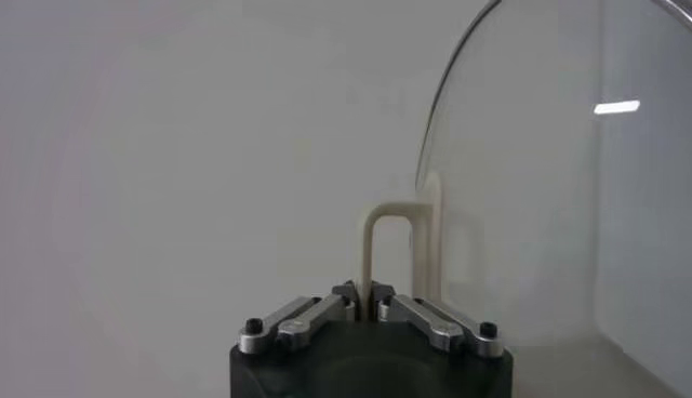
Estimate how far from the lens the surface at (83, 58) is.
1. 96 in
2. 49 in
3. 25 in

3

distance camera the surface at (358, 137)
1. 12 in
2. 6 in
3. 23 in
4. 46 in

3

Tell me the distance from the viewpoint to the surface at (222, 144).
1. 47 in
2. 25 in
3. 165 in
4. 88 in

2

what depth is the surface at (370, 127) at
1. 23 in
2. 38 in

1

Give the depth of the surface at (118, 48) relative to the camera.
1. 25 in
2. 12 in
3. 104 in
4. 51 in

1

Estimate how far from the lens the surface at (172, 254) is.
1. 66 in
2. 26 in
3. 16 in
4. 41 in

2

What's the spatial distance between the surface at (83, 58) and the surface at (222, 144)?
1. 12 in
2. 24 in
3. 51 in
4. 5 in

1

